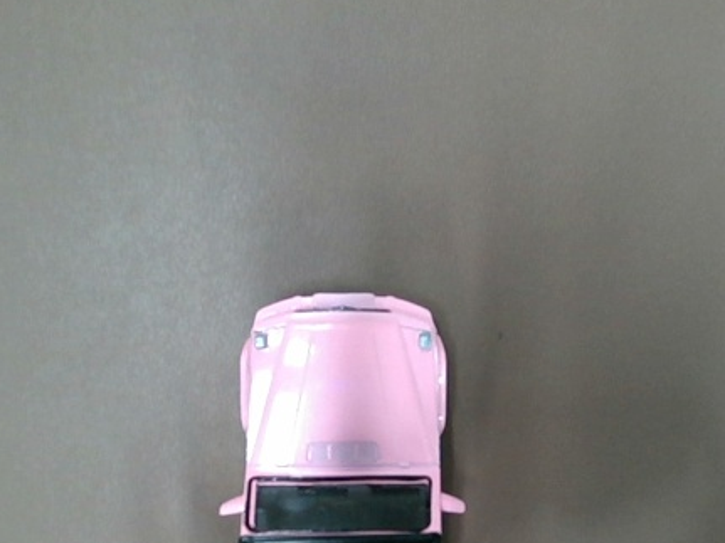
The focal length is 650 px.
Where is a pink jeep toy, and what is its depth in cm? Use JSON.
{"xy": [345, 370], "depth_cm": 15.0}
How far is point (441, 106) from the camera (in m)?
0.178
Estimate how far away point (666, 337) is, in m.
0.188
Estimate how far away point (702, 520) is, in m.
0.194
